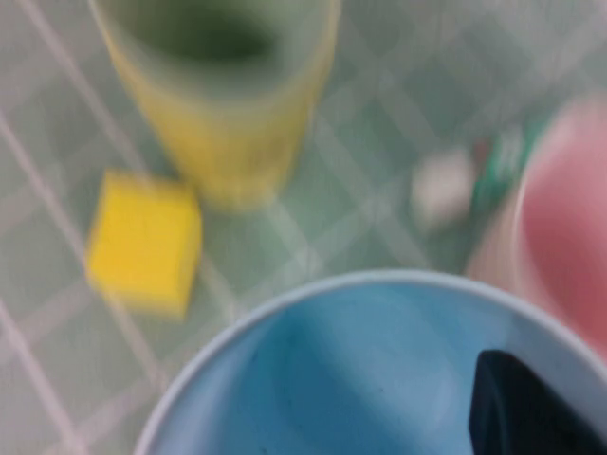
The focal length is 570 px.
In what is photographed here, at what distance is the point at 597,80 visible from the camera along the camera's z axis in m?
0.323

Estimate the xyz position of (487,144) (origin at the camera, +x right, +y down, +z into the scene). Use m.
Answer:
(0.099, -0.047, 0.301)

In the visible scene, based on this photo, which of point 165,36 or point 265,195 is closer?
point 165,36

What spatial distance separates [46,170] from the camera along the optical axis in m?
0.283

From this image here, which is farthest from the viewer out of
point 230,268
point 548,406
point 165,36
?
point 230,268

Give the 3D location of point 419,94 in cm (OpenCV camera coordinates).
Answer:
(6.7, -7.6, 31.1)

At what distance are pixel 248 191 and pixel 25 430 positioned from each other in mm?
142

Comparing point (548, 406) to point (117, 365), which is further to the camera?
point (117, 365)

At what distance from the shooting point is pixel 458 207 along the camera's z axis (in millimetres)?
280

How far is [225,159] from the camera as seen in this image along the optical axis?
0.732 ft

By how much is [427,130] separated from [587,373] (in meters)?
0.222

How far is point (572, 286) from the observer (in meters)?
0.261

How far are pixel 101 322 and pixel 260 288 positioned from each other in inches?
2.92

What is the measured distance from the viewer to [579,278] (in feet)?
0.850

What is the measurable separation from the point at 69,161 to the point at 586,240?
0.245 m

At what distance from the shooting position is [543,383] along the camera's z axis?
10.2 cm

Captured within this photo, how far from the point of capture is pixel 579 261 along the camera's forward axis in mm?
258

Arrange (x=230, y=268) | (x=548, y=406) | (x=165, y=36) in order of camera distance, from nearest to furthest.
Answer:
(x=548, y=406)
(x=165, y=36)
(x=230, y=268)

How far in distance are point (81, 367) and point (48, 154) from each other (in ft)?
0.348

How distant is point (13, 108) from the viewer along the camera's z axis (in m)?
0.291

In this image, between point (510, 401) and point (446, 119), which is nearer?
point (510, 401)

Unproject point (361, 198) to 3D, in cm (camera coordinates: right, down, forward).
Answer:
(3.4, -1.8, 29.3)

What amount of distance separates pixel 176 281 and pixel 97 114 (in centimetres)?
11.3
